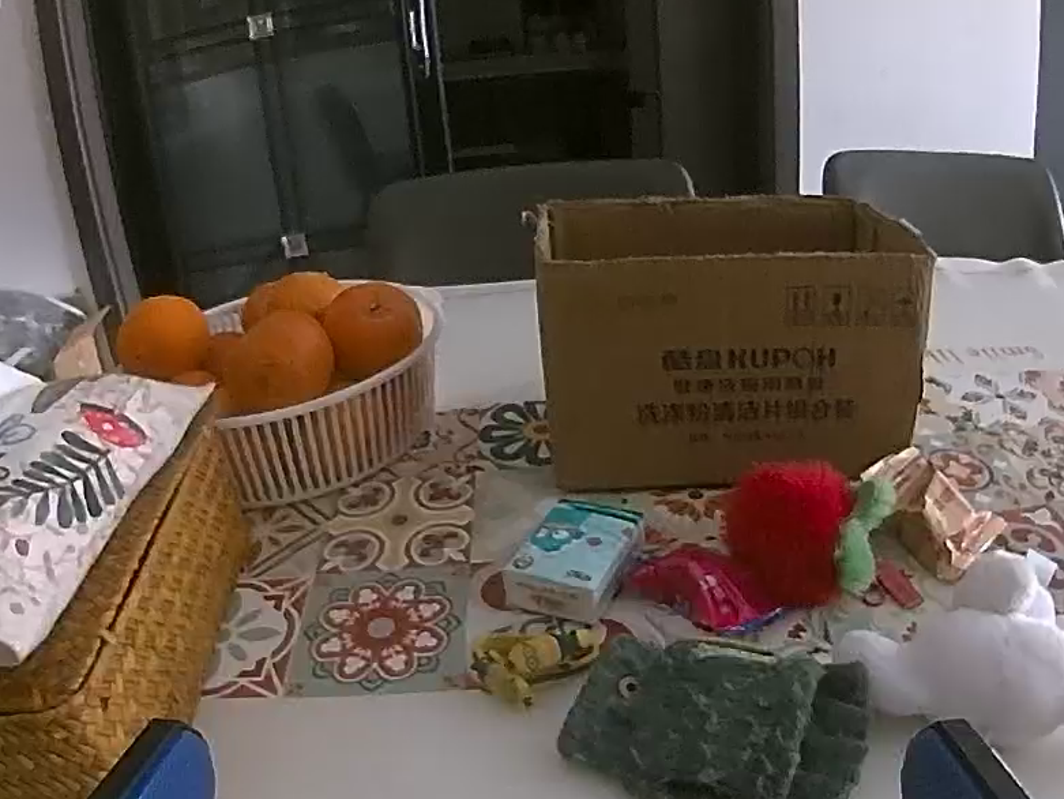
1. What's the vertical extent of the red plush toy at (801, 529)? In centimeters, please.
6.5 centimeters
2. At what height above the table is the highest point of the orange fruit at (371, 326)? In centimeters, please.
11.5 centimeters
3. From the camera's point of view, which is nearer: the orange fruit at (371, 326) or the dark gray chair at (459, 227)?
The orange fruit
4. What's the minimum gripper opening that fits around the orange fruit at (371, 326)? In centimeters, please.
6.1 centimeters
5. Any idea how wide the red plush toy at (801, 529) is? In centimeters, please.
7.8 centimeters
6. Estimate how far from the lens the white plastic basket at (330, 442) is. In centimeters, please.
52.5 centimeters
